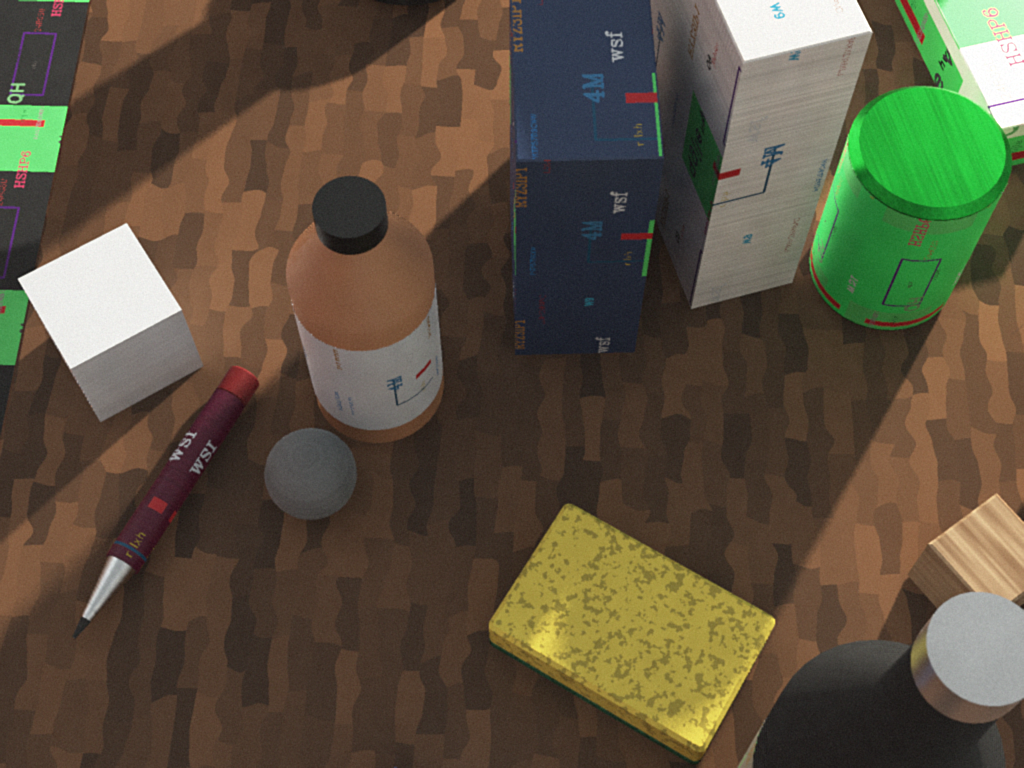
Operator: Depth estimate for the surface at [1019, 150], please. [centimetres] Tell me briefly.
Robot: Around 80.5 cm.
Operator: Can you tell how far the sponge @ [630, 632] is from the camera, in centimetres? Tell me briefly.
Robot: I'd say 67.4 cm.
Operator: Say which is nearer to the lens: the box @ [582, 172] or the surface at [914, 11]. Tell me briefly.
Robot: the box @ [582, 172]
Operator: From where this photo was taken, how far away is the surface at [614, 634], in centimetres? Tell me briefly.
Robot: Roughly 67.3 cm.
